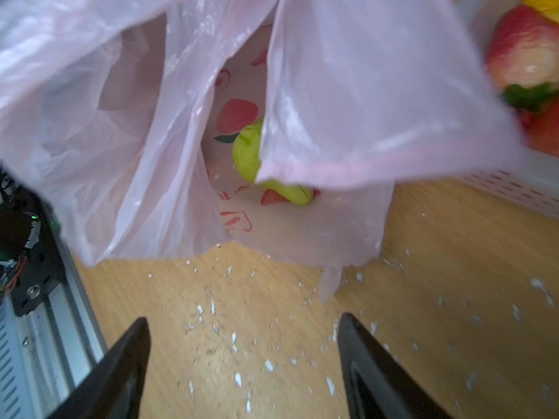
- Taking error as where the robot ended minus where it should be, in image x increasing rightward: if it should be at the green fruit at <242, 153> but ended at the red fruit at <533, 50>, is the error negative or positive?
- positive
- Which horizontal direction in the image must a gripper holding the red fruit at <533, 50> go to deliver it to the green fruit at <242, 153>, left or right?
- left
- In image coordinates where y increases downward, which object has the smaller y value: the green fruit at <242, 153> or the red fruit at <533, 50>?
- the red fruit
